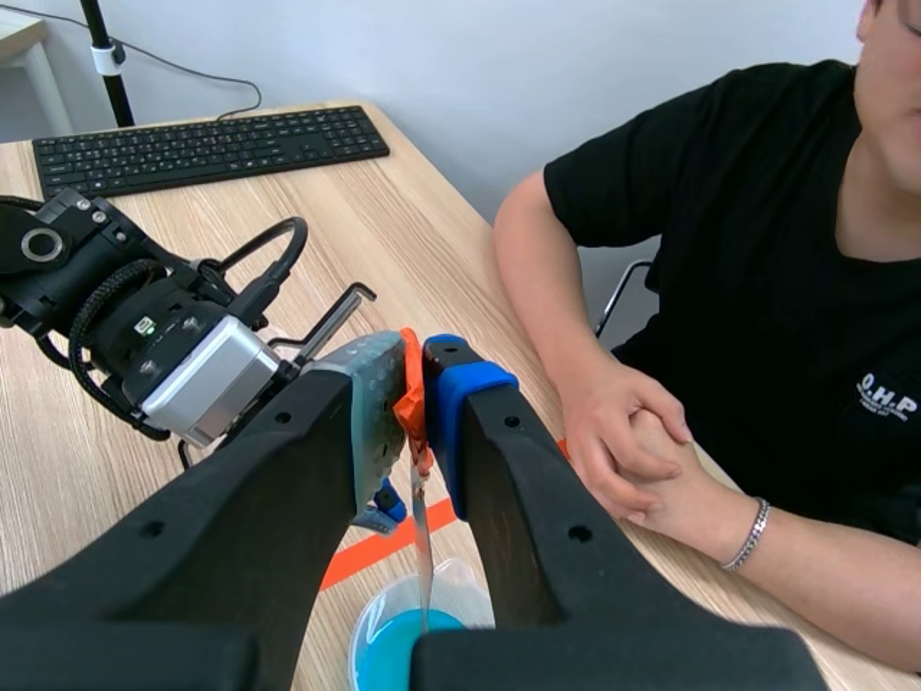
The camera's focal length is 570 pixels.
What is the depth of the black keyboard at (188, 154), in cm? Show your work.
Physical size ≈ 41.5 cm
Edge pixels: (37, 172), (378, 132)
Size in the image = √((378 − 37)² + (172 − 132)²) = 343 px
Depth = focal length × physical size ÷ size in the image = 570 × 41.5 ÷ 343 = 69.0 cm
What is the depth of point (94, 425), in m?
0.46
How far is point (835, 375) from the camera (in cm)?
52.6
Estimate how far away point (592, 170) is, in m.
0.61
